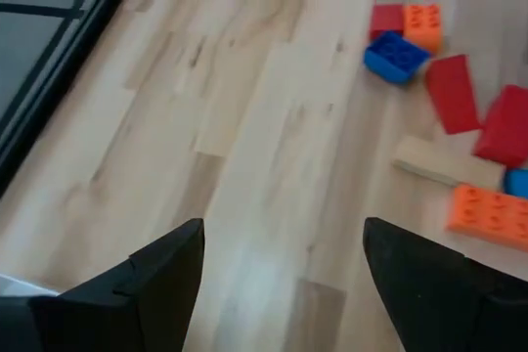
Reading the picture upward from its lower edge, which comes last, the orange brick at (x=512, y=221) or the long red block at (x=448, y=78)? the long red block
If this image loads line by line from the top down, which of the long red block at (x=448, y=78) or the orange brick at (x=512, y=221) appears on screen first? the long red block
